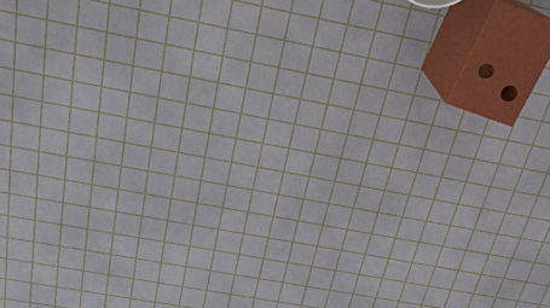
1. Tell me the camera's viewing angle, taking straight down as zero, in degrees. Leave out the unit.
25
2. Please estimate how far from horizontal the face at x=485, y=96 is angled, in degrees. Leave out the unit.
0
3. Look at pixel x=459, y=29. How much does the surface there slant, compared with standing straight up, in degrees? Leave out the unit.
0
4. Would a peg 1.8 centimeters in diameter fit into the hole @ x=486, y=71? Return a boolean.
False
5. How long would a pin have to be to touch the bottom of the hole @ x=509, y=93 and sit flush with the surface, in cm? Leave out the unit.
1.4
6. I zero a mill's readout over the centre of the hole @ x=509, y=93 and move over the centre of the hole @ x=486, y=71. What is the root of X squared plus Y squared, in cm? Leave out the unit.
2.1
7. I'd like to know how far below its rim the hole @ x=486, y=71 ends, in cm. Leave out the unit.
0.5
